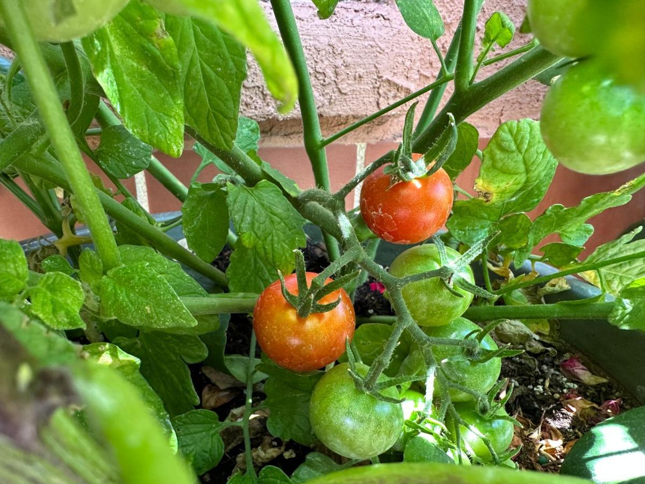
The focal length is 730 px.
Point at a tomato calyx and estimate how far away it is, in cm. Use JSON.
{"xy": [315, 287], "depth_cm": 22.2}
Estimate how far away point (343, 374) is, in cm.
23.8
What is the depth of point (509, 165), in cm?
27.6
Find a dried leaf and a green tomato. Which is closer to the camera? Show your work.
Dried leaf: pixel (580, 372), depth ≈ 33.4 cm
Green tomato: pixel (353, 415), depth ≈ 22.7 cm
Comparison: 22.7 < 33.4
Answer: green tomato
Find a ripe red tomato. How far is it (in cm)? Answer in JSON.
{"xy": [302, 332], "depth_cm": 23.3}
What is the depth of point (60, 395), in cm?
10.8
